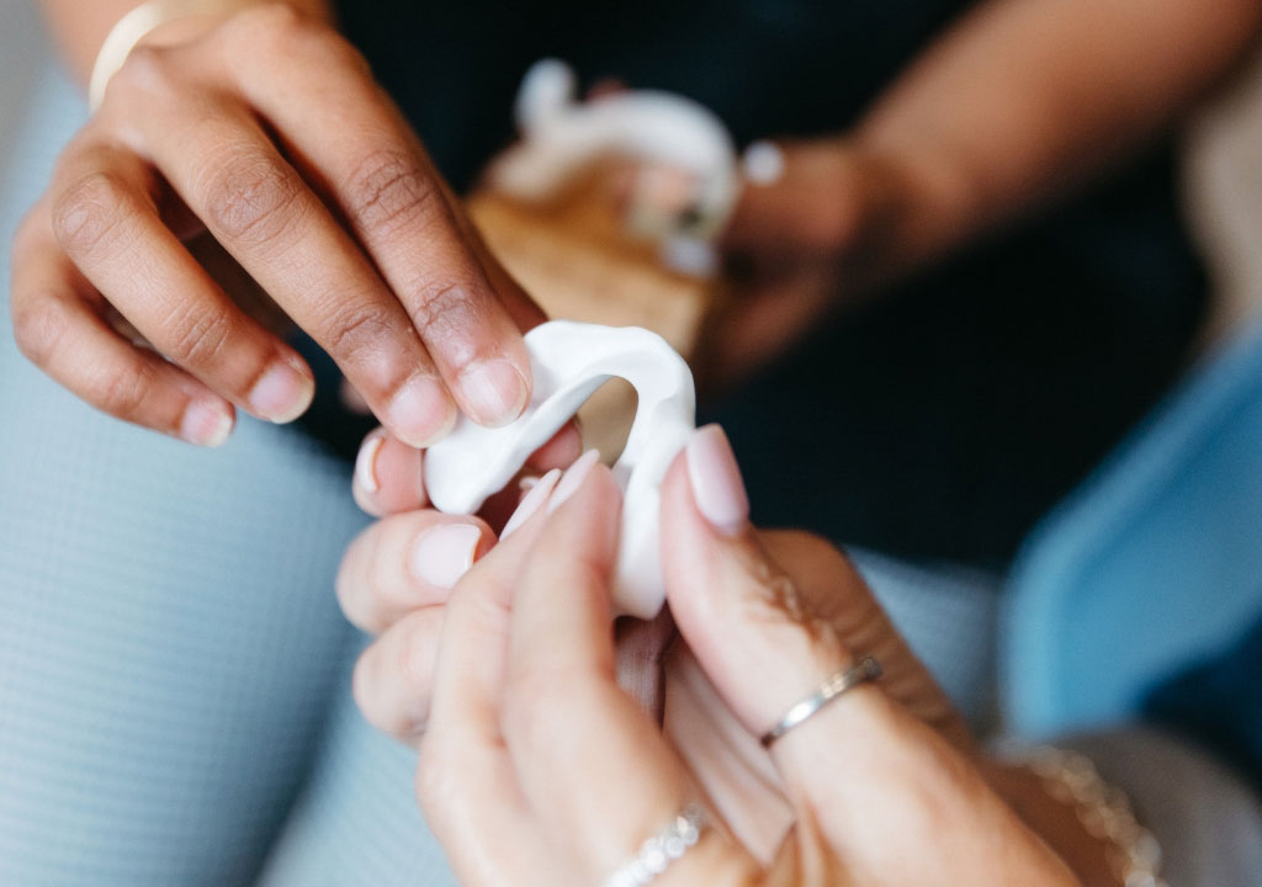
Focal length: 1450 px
Estimate the distance from the camera to the point at [618, 410]. 27.0 cm
Estimate the distance from the camera to the ring on finger @ [825, 696]. 20.5 cm
Estimate the distance from the camera to the point at [221, 128]. 23.7 cm
Estimate the distance from the camera to the point at [183, 83]. 24.3 cm
Estimate the distance from the camera to the point at [311, 68]. 24.5 cm
